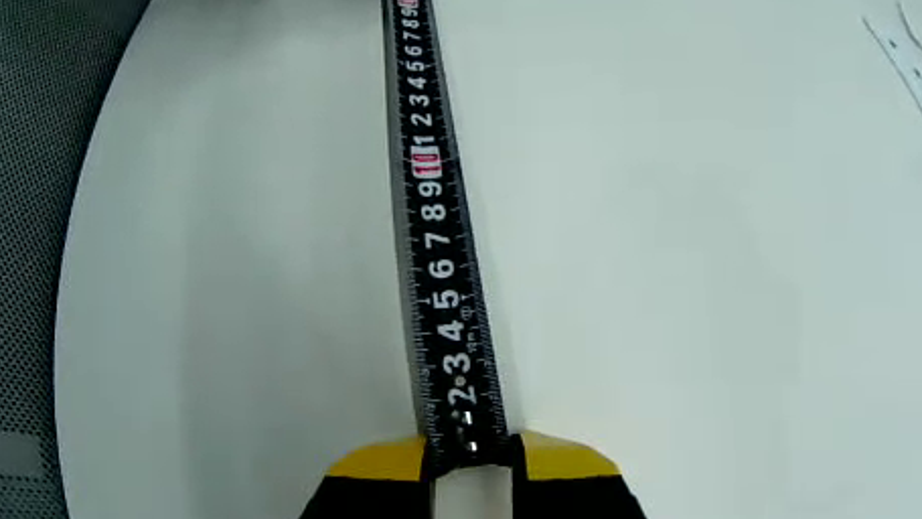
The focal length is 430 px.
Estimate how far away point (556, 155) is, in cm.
16.2
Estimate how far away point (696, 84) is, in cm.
17.5
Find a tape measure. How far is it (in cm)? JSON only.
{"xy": [454, 369], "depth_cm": 12.1}
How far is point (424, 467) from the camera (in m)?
0.087
